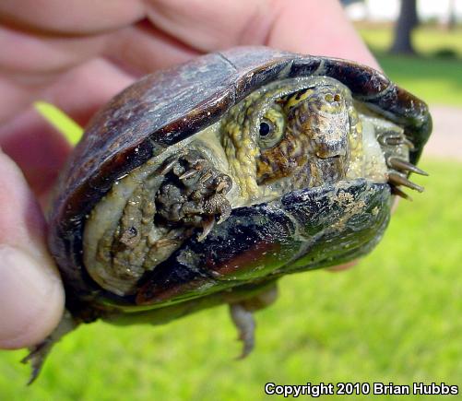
For the log: distance between point 85,283 and the turtle located at 229,185? Give it in cm.
4.4

For the log: distance between point 206,256 and point 302,242? Give it in cm.
1.7

What's the camera's distance to the turtle? Give it in cm.
16.0

